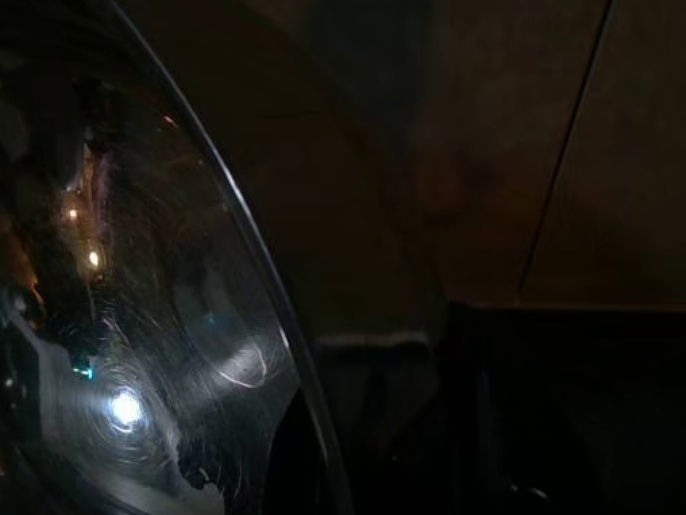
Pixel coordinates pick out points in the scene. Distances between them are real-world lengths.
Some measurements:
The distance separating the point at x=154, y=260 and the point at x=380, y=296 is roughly 0.090 m.
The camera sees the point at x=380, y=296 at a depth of 0.070 m.
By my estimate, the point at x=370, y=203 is 0.075 m from the camera.
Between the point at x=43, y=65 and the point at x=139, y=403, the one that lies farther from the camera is the point at x=139, y=403.
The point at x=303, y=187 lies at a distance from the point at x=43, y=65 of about 0.090 m.
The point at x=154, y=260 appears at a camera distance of 0.143 m.
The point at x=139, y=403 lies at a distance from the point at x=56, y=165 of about 0.073 m.
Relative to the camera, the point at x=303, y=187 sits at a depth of 0.066 m.
